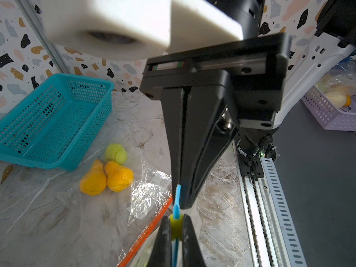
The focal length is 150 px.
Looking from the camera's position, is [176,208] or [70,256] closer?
[176,208]

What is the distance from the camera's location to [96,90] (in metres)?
0.599

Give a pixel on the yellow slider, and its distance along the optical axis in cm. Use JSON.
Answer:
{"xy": [176, 225], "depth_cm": 8.9}

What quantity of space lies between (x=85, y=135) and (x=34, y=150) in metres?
0.207

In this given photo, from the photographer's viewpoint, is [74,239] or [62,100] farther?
[62,100]

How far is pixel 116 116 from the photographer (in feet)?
1.996

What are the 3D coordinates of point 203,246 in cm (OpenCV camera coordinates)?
(6.4, 26.5, 36.8)

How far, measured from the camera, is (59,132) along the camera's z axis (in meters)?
0.555

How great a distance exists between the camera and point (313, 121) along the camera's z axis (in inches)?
24.67

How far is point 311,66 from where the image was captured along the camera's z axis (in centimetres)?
31.4

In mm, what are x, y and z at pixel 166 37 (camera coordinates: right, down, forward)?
(-4, -30, 52)

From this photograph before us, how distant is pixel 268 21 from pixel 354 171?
21.86 inches

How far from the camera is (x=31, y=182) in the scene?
17.61 inches

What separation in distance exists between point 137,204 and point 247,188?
332mm

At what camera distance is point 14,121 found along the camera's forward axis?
0.471m

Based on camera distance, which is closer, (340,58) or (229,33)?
(229,33)

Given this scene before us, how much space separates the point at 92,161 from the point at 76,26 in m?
0.526

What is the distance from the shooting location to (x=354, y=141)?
0.573 metres
